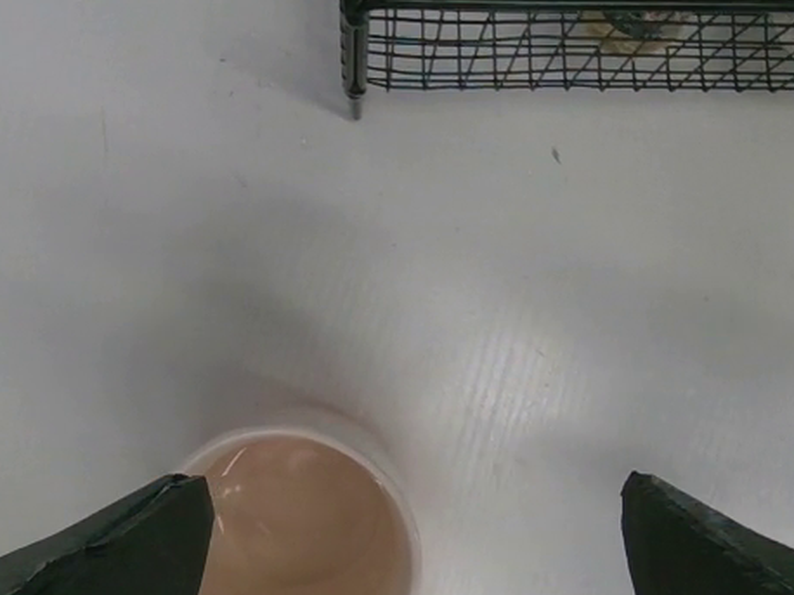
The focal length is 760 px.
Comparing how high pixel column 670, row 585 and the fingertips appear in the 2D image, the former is lower.
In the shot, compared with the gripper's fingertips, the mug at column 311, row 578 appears lower.
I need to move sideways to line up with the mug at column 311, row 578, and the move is 4.5 cm to the left.
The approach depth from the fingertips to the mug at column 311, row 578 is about 6.4 cm.
